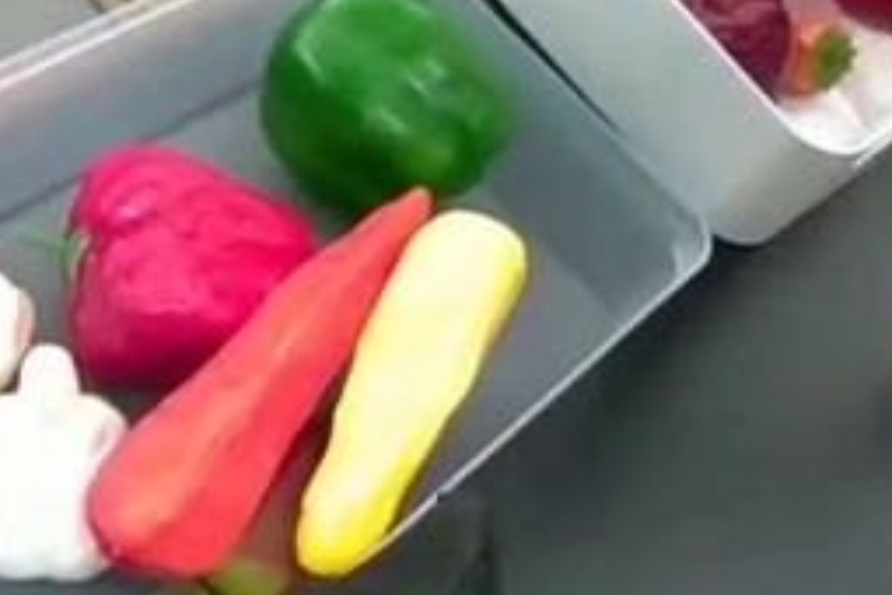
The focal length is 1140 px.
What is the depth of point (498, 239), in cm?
36.0
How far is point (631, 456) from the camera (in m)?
0.429
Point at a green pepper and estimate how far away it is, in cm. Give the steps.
Pixel: (383, 92)
Edge pixels: (290, 17), (463, 190)
Apparent size = √((463 − 290)² + (190 − 17)²) = 245 px
Physical size ≈ 8.1 cm
Depth = focal length × physical size / apparent size = 1140 × 8.1 / 245 = 37.7 cm
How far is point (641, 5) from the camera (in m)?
0.443
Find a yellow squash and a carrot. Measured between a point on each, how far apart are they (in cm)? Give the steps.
Yellow squash: at (404, 386), depth ≈ 33.4 cm
Carrot: at (264, 386), depth ≈ 32.2 cm
Gap in the image plane ≈ 3.8 cm
Depth gap = 33.4 − 32.2 = 1.2 cm
Straight-line distance = √(gap in the image plane² + depth gap²) = √(3.8² + 1.2²) = 4.0 cm
